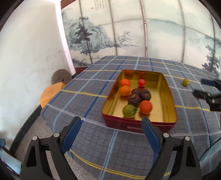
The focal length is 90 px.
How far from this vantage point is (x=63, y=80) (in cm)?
146.1

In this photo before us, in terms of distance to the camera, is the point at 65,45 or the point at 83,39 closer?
the point at 83,39

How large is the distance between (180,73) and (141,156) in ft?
1.64

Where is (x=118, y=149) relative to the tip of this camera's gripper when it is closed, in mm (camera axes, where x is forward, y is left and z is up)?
(29, -17, -88)

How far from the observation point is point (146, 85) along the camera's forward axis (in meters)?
0.33

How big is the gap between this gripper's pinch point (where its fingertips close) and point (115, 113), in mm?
111

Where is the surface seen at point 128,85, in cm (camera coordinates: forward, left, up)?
(30.6, -6.6, 3.2)

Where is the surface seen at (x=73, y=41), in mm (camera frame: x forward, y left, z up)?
(1275, 699, 978)

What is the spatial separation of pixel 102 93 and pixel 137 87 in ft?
0.45

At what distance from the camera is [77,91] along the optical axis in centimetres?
35.7

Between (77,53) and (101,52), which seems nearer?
(101,52)

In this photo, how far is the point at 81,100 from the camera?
0.31 m

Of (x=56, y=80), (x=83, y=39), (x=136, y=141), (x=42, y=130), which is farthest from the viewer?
(x=56, y=80)

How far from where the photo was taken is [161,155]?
4.2cm

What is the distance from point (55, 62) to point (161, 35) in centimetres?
177.6

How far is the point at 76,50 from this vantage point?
1.40 m

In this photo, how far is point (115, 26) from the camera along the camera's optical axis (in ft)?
3.05

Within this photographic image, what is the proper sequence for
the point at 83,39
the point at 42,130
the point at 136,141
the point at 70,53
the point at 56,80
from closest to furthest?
the point at 136,141 → the point at 42,130 → the point at 83,39 → the point at 56,80 → the point at 70,53

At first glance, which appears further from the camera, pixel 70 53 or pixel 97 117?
pixel 70 53

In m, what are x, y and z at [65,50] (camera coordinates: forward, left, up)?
(1.427, 0.947, 0.913)

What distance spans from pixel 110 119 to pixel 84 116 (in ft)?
0.34

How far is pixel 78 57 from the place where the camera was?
58.82 inches

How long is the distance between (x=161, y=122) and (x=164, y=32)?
102.5cm

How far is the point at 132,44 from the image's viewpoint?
950 mm

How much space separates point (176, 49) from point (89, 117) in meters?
1.13

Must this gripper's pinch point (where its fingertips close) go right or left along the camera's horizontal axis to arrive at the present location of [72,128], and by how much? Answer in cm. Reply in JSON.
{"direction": "left", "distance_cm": 4.1}

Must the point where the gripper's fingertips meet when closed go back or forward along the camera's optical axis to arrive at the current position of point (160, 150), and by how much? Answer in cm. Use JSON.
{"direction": "back", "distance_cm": 8.1}
